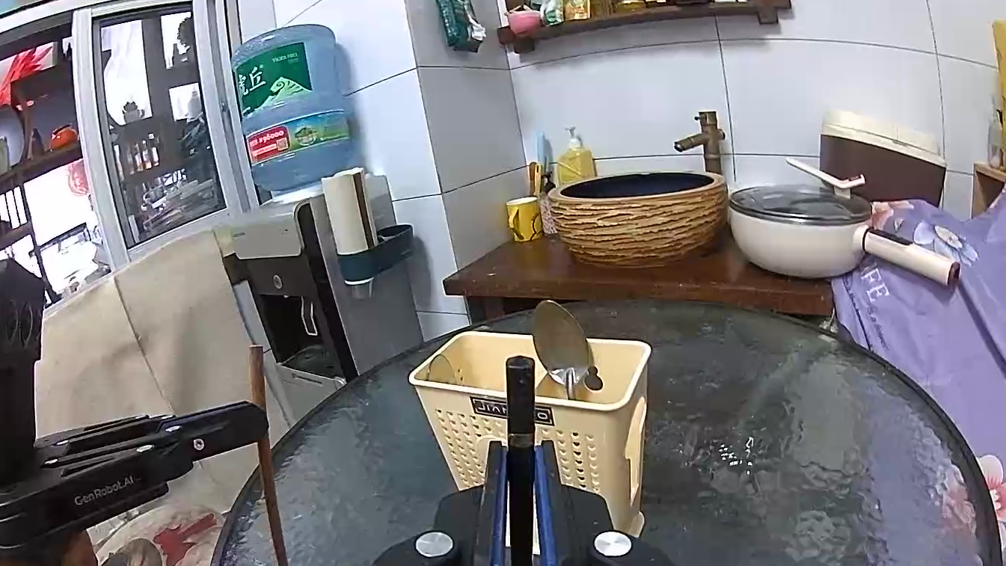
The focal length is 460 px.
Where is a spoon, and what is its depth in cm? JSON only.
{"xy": [561, 343], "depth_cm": 29.6}
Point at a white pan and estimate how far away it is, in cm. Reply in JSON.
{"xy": [802, 232], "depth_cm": 61.6}
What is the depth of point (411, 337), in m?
1.181
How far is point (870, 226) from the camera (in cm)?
57.7
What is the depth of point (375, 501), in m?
0.407
